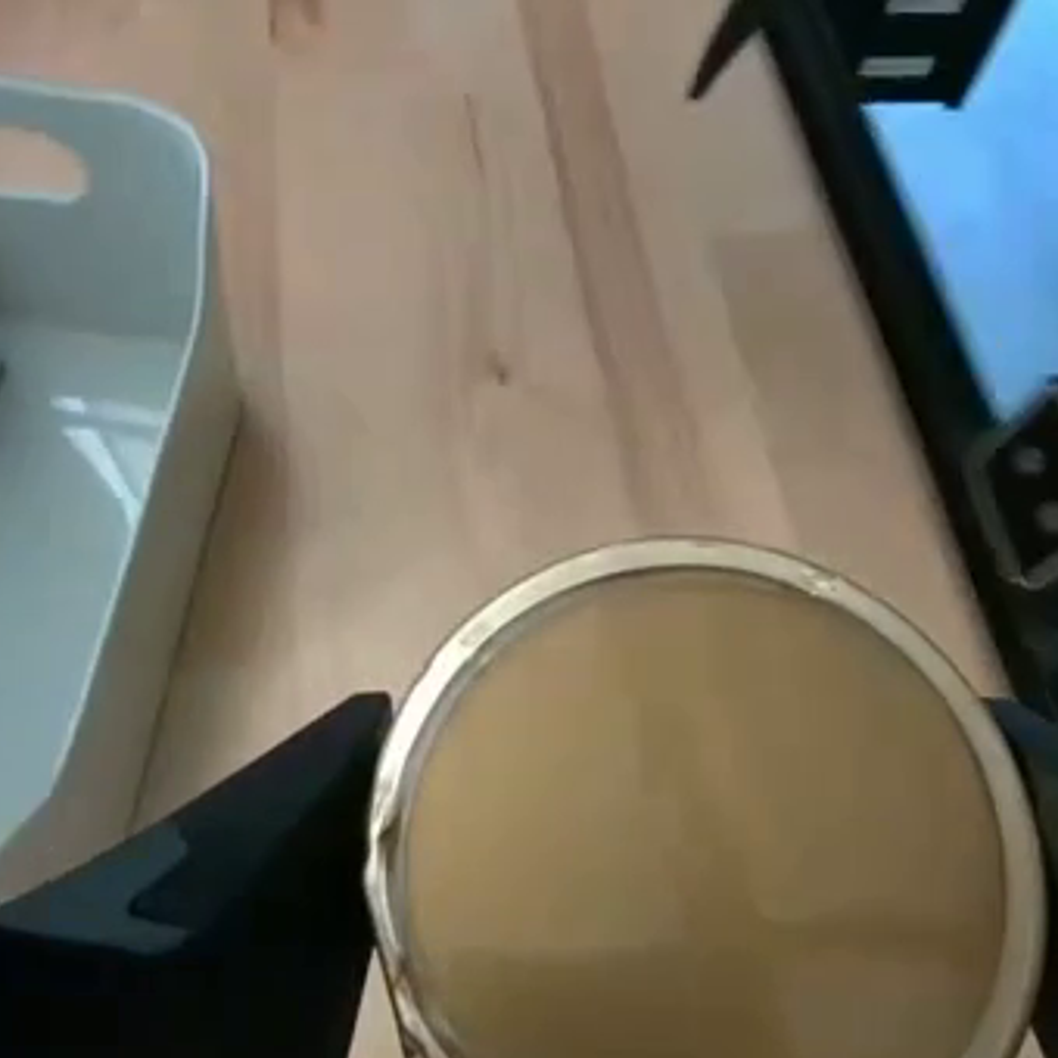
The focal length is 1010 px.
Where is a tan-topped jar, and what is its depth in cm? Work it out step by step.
Position in the image: (711, 891)
Edges: (371, 830), (1031, 830)
Size in pixels = 1031 - 371 = 660 px
Actual size ~ 5.6 cm
Distance from the camera = focal length * actual size / size in pixels = 1010 * 5.6 / 660 = 8.6 cm
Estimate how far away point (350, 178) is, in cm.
33.9
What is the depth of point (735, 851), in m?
0.087
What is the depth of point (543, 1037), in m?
0.082
